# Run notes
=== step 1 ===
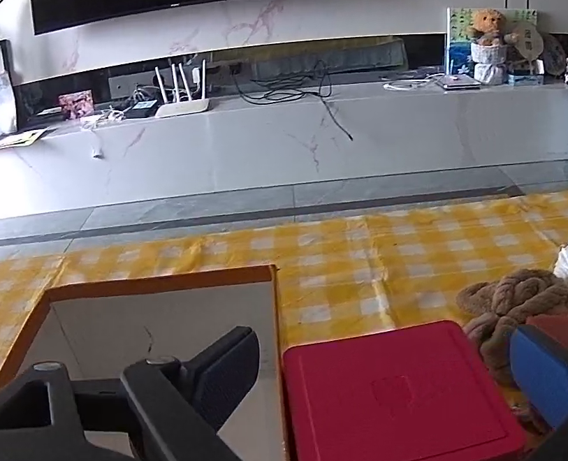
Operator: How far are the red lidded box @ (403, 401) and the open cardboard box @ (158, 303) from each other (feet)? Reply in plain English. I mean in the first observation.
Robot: Between the red lidded box @ (403, 401) and the open cardboard box @ (158, 303), the distance is 0.8 ft.
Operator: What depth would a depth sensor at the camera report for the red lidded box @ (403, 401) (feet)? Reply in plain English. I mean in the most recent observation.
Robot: The red lidded box @ (403, 401) is at a depth of 0.9 ft.
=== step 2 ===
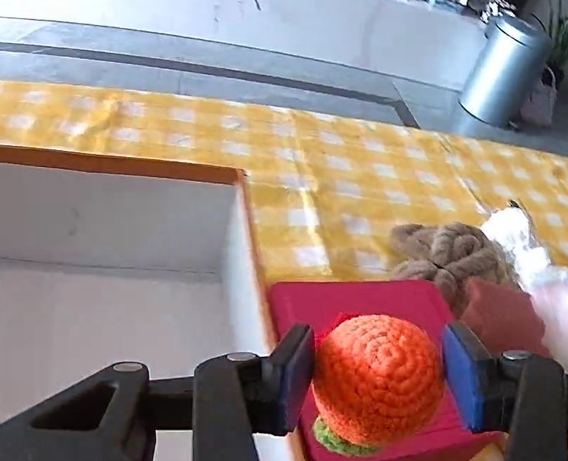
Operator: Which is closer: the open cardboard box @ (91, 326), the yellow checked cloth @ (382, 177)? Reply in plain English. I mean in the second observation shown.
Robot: Of the open cardboard box @ (91, 326) and the yellow checked cloth @ (382, 177), the one in front from the camera's view is the open cardboard box.
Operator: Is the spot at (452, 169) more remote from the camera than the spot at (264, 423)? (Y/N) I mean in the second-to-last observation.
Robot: Y
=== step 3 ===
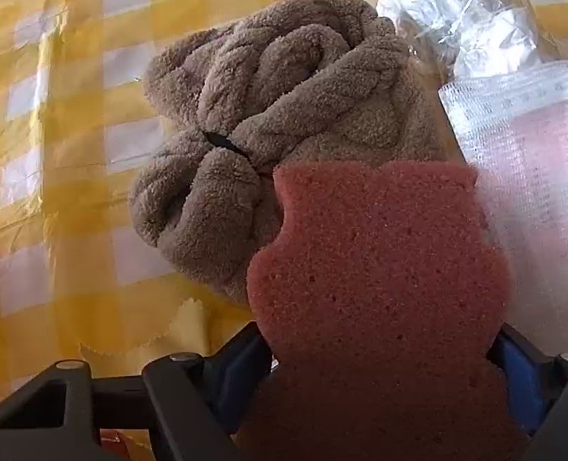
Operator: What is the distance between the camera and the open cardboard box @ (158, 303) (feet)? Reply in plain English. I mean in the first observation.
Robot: The distance between the lens and the open cardboard box @ (158, 303) is 1.4 ft.
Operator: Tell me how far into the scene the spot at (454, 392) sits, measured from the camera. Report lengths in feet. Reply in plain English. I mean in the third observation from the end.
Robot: From the lens, the spot at (454, 392) is about 0.9 ft away.
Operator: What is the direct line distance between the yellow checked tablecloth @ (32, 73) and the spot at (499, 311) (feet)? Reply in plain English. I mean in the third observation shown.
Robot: Measured in 3D, the distance from the yellow checked tablecloth @ (32, 73) to the spot at (499, 311) is 0.9 ft.
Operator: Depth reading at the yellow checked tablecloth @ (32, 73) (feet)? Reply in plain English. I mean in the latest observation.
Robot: The camera is separated from the yellow checked tablecloth @ (32, 73) by 0.9 ft.
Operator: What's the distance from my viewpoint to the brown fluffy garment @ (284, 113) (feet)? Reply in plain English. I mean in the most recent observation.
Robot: The distance between the lens and the brown fluffy garment @ (284, 113) is 0.6 ft.
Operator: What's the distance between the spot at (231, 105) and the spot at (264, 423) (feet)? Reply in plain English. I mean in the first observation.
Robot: Going straight from the spot at (231, 105) to the spot at (264, 423) covers 5.2 ft.
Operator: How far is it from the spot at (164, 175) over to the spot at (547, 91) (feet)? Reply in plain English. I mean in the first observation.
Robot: The estimated distance from the spot at (547, 91) to the spot at (164, 175) is 4.9 ft.
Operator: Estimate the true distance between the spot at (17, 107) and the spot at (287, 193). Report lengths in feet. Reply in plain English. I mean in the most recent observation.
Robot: Taking depth into account, the spot at (17, 107) and the spot at (287, 193) are 0.6 ft apart.
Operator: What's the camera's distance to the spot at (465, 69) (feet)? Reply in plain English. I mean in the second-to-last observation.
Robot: The estimated depth of the spot at (465, 69) from the camera is 6.4 ft.
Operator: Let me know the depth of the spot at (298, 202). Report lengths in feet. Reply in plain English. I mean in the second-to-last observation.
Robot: From the look of it, the spot at (298, 202) is 1.8 ft from the camera.
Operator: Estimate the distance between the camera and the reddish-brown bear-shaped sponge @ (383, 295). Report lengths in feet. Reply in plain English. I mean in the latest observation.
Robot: From the lens, the reddish-brown bear-shaped sponge @ (383, 295) is about 0.4 ft away.
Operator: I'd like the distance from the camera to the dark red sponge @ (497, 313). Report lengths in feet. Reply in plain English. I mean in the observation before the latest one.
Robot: Seen from the camera, the dark red sponge @ (497, 313) lies at a depth of 1.3 ft.
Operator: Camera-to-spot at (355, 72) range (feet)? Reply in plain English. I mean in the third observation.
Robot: In camera coordinates, the spot at (355, 72) has a depth of 0.6 ft.
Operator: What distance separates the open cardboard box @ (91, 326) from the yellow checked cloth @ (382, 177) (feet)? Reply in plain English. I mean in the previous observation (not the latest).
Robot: distance from the open cardboard box @ (91, 326) to the yellow checked cloth @ (382, 177) is roughly 1.3 ft
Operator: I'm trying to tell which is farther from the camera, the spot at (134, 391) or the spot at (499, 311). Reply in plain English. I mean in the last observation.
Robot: Seen from the camera, of the spot at (134, 391) and the spot at (499, 311) the further one is the spot at (499, 311).
